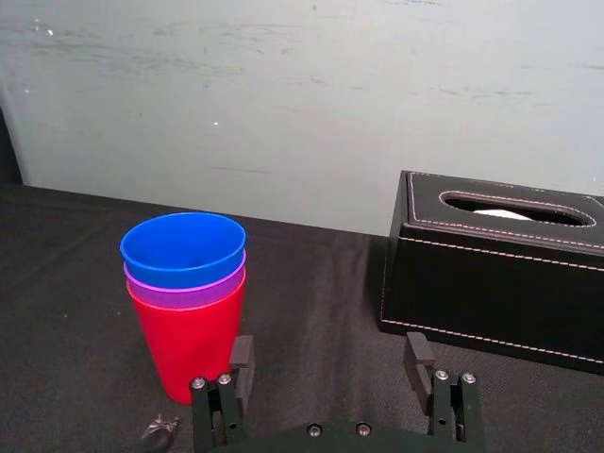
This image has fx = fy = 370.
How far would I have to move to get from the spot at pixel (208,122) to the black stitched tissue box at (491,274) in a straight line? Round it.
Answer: I get 61 centimeters.
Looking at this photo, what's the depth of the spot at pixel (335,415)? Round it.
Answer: Looks like 23 centimeters.
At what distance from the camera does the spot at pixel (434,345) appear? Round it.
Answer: Maybe 28 centimeters.
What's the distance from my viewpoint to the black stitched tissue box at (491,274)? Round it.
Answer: Close to 25 centimeters.
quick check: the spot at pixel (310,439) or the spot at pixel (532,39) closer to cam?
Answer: The spot at pixel (310,439), it seems.
